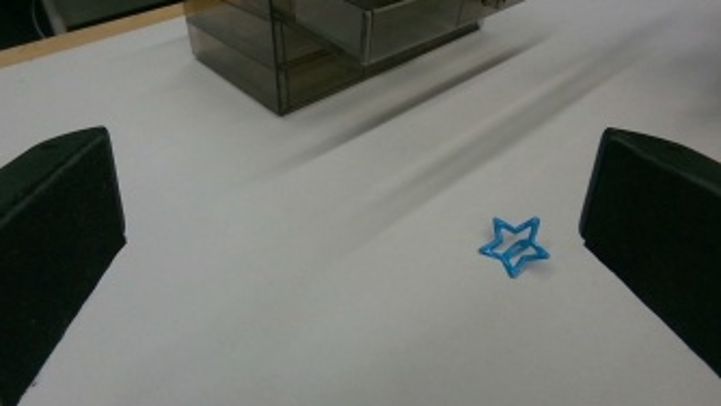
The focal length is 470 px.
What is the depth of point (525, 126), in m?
0.321
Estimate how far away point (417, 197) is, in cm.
26.8
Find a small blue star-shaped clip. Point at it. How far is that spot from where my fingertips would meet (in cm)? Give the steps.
Where the fingertips would meet: at (338, 143), depth ≈ 10.8 cm
Small blue star-shaped clip: at (525, 245), depth ≈ 23.3 cm
Forward = object depth - fingertip depth = 23.3 - 10.8 = 12.5 cm
Right of the fingertips ≈ 9.9 cm
Down from the fingertips ≈ 4.5 cm
Straight-line distance = sqrt(forward^2 + right^2 + down^2) = sqrt(12.5^2 + 9.9^2 + 4.5^2) = 16.6 cm
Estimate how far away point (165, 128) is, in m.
0.333
